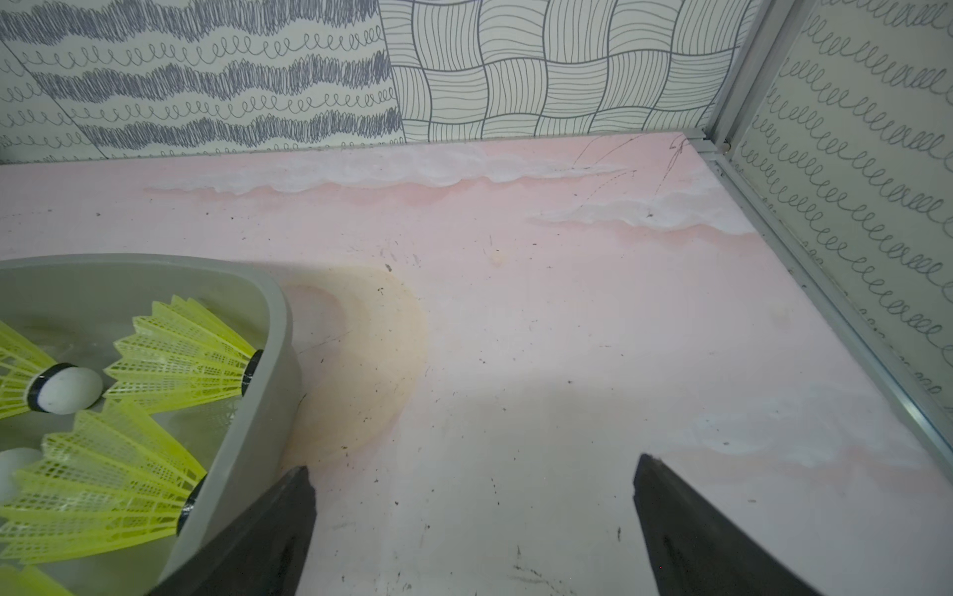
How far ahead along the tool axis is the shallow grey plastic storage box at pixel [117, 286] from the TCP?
129 millimeters
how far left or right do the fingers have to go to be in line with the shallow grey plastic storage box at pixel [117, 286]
231 millimeters to the left
